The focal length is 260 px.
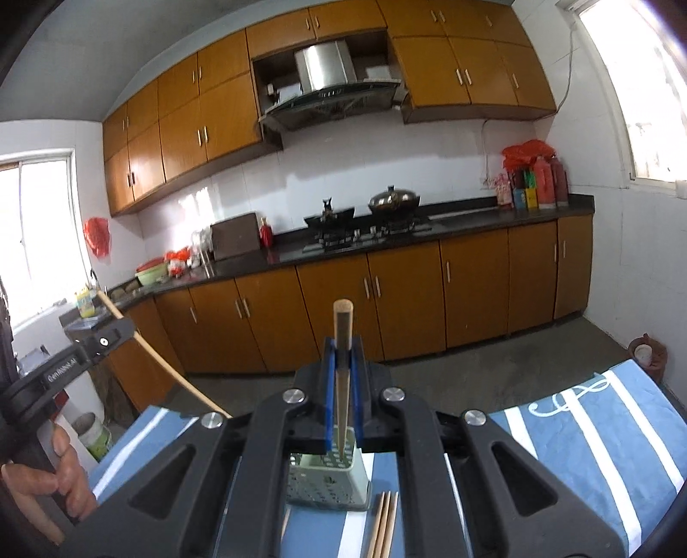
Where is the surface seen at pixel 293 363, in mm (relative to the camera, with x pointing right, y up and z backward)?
(-305, -524, -1571)

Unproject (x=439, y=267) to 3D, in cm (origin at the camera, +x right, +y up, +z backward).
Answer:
(50.3, 6.3, -130.0)

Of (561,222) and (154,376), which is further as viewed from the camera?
(154,376)

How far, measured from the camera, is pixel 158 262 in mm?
1839

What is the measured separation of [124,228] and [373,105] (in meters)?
2.328

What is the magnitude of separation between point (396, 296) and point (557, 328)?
120.6cm

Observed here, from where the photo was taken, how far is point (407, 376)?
4.589ft

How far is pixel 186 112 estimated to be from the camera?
1.306 m

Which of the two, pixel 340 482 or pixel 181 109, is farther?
pixel 181 109

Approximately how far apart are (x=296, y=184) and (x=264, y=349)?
114.6cm

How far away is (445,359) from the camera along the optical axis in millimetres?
1451

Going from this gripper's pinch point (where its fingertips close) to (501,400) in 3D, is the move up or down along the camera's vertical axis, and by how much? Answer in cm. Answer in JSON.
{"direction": "down", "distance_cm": 54.8}

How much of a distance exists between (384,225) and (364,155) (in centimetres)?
57.3

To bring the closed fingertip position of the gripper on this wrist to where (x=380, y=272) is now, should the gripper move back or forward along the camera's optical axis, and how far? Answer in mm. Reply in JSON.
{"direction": "forward", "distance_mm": 1209}

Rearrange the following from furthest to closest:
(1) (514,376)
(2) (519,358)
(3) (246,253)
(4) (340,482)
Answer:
(3) (246,253), (2) (519,358), (1) (514,376), (4) (340,482)

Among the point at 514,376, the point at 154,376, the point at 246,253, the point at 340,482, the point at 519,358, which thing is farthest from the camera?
the point at 246,253

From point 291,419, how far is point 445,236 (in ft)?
4.326

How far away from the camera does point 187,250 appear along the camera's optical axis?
193.1 centimetres

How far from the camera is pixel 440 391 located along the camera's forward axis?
1211mm

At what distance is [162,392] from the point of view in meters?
1.401

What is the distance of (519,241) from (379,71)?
4.923 feet

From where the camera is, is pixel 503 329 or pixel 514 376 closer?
pixel 514 376

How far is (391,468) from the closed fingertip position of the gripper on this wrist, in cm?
32.7

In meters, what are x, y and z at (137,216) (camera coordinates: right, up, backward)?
(-2.001, 0.622, -1.949)

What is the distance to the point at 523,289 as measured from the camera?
1285 millimetres

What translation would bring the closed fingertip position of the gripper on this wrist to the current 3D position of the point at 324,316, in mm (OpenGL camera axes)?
(-100, -168, -1314)

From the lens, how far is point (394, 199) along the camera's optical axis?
140.1 cm
